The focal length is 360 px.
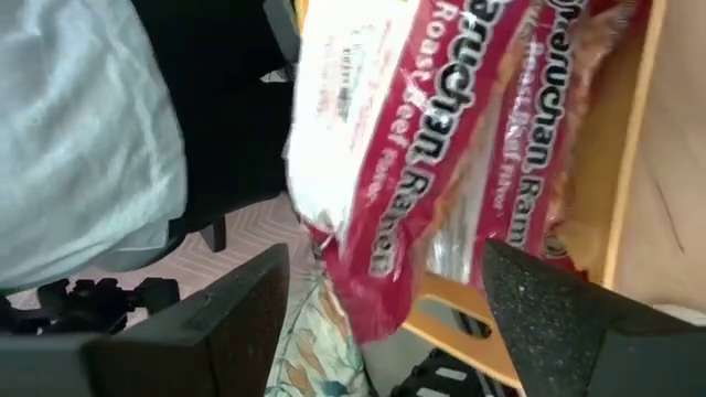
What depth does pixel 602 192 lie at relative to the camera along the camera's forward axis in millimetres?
165

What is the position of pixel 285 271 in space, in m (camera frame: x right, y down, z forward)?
(-0.018, 0.019, 0.094)

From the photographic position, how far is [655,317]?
0.204 ft

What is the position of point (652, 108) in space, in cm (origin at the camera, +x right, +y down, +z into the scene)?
(13.0, -4.0, 15.4)

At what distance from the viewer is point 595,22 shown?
0.434 feet

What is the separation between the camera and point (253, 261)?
0.295 ft

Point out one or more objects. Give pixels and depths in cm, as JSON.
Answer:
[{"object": "red packs", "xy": [442, 131], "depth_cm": 11.3}]

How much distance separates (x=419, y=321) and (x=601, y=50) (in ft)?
0.47

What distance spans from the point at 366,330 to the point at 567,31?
0.406 ft

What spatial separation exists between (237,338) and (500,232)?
10.4cm

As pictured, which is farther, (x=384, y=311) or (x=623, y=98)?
(x=623, y=98)

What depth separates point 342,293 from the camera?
0.12 metres

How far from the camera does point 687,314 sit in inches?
6.53

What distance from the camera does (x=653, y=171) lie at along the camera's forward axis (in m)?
0.16

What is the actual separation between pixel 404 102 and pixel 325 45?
0.118ft

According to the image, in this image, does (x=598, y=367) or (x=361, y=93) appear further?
(x=361, y=93)

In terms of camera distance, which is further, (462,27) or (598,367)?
(462,27)

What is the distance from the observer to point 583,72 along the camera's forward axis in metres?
0.13
